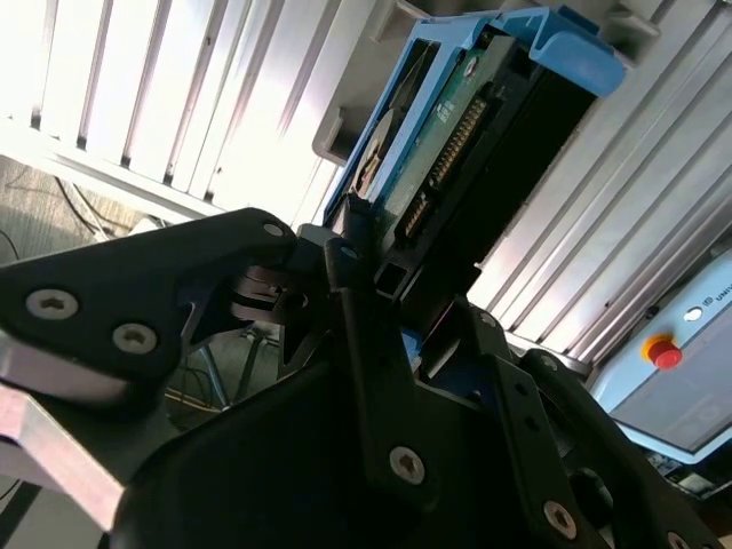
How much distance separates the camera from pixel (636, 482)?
roughly 9.0 cm
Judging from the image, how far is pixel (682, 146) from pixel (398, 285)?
roughly 43.4 cm
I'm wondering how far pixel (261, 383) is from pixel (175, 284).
roughly 163.9 cm
